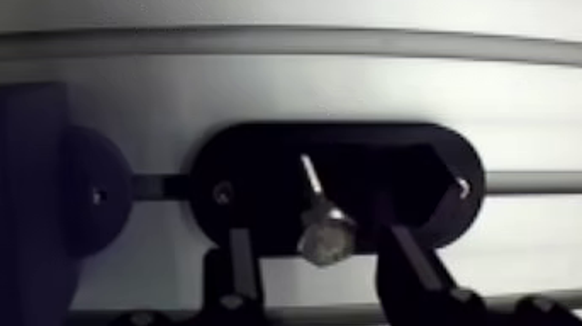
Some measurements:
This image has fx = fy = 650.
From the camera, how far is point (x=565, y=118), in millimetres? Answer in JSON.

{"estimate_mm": 238}

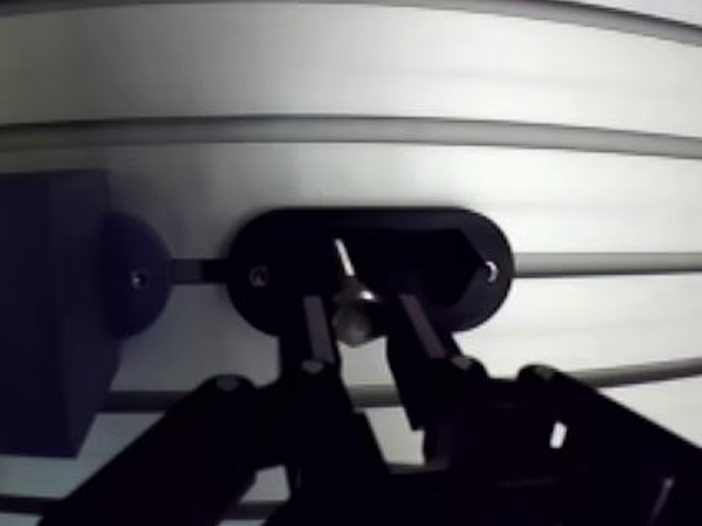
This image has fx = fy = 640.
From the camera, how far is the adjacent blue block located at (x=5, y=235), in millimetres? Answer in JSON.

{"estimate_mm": 140}

